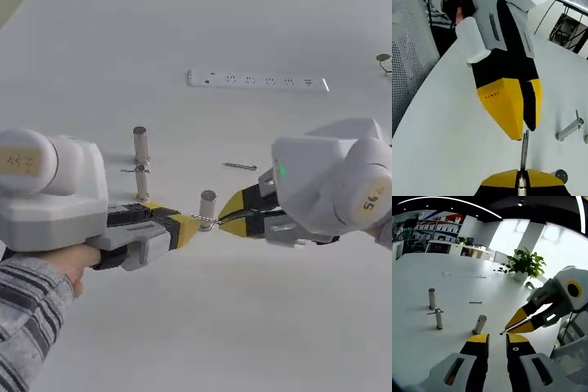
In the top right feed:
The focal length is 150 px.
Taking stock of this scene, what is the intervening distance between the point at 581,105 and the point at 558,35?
2.365 metres

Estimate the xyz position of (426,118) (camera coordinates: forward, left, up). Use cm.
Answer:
(22.3, 10.1, -3.1)

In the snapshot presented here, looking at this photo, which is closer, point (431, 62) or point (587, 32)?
point (431, 62)

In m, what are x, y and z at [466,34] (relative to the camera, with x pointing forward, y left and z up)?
(0.101, 0.018, 0.045)

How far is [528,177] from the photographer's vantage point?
3.81 inches

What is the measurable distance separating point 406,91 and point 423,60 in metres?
0.073

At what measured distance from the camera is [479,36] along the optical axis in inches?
3.77

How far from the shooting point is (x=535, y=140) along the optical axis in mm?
239

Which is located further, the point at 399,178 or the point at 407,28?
the point at 407,28

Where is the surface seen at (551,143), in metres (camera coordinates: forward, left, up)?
(0.241, -0.104, -0.079)

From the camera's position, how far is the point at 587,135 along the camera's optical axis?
0.845 ft

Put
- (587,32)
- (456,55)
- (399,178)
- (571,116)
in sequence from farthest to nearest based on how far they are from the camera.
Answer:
(587,32) > (456,55) > (571,116) > (399,178)

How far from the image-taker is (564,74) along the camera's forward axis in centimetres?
38.4

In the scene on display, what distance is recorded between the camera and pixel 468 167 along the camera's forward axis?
192 mm

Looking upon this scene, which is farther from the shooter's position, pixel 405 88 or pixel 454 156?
pixel 405 88

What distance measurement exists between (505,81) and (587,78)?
0.427 metres

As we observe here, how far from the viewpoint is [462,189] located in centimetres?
17.1

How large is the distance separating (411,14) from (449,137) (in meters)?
0.235

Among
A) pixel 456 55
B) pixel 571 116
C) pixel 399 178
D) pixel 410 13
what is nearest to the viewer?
pixel 399 178

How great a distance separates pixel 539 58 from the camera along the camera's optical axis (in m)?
0.399

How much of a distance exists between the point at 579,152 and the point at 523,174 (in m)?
0.194

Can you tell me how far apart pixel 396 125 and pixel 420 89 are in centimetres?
8.1

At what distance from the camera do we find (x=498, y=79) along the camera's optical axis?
0.102 meters
